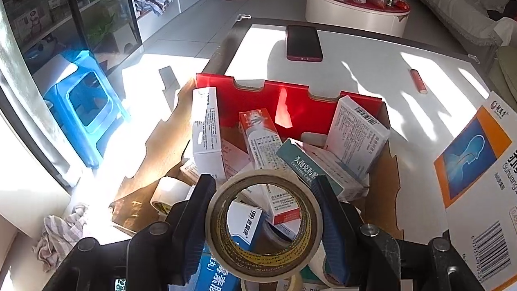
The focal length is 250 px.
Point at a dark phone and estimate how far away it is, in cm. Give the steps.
Pixel: (303, 46)
Edges: (286, 43), (320, 43)
Apparent size = 320 - 286 = 34 px
True size: about 7.8 cm
Depth = focal length * true size / apparent size = 250 * 7.8 / 34 = 57.4 cm
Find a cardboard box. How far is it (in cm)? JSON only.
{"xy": [356, 136], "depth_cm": 26.9}
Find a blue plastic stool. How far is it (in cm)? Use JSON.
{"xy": [87, 109], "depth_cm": 111.4}
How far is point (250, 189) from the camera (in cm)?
24.8
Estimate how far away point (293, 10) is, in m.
2.164
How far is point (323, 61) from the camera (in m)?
0.510
